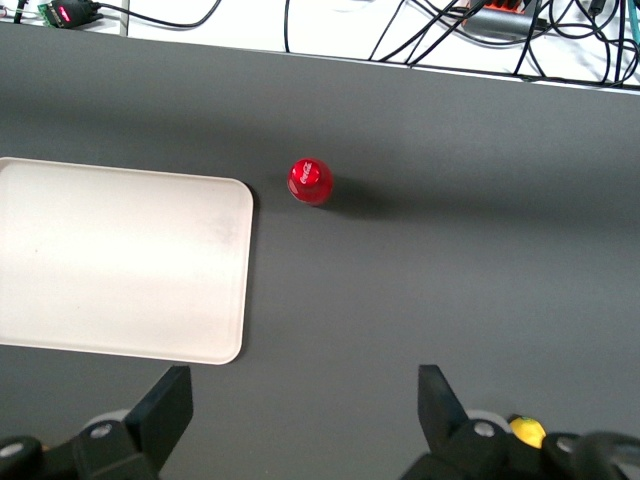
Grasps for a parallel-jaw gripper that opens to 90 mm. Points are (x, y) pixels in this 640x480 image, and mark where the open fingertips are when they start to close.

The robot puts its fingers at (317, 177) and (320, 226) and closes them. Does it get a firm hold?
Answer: No

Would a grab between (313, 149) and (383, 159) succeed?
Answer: No

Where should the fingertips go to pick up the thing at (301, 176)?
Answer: [[310, 202], [311, 152]]

